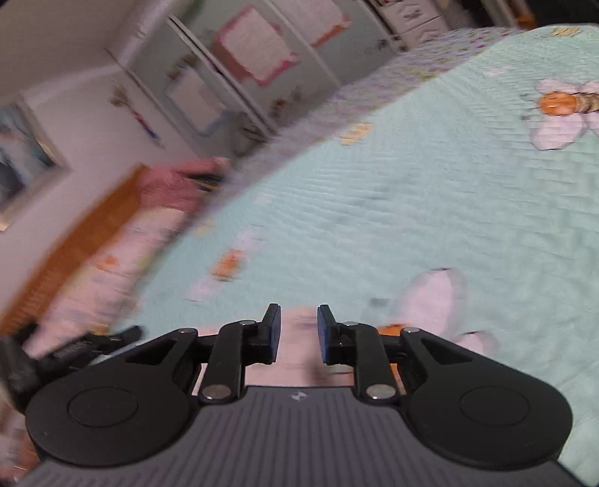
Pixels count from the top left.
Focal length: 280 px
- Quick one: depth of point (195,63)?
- about 1920 millimeters
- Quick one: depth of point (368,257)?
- about 238 millimeters
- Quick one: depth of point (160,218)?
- about 1186 millimeters
